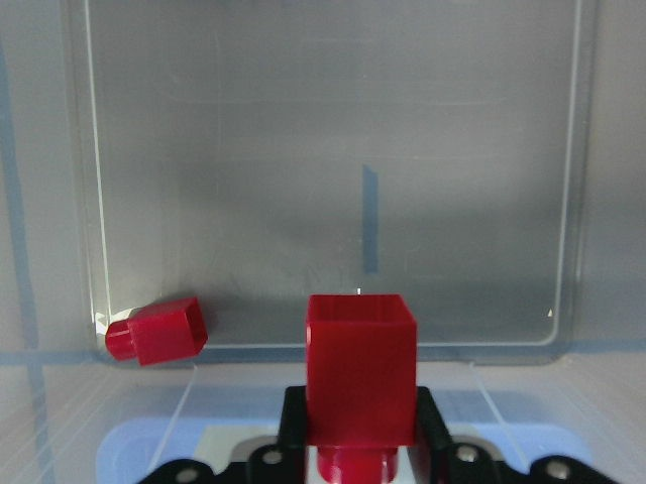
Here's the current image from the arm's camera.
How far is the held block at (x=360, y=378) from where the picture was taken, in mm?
about 136 mm
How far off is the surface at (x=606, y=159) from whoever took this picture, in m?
about 0.299 m
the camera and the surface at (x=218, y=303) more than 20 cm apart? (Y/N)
Y
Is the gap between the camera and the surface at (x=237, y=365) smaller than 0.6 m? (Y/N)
Y
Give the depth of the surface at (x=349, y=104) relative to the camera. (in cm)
about 30.0 cm
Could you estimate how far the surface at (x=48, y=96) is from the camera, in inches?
about 11.8 in
